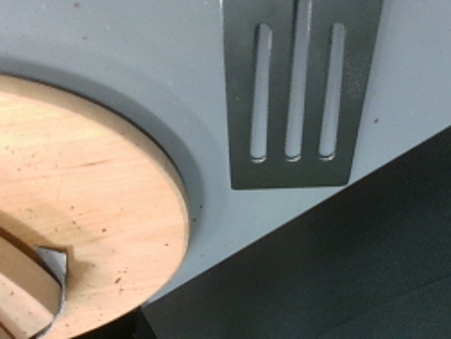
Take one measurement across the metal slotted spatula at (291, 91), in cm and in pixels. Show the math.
Physical size ≈ 4.1 cm
Opposite edges: (228, 91), (364, 91)
Size in the image = 364 - 228 = 136 px
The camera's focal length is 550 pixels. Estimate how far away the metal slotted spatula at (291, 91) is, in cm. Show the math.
Distance = focal length × physical size / size in the image = 550 × 4.1 / 136 = 16.6 cm
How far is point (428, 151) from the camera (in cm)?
39.8
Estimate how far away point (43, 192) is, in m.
0.165
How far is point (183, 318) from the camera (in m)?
0.453
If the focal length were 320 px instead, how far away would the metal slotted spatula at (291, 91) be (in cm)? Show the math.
Distance = focal length × physical size / size in the image = 320 × 4.1 / 136 = 9.6 cm
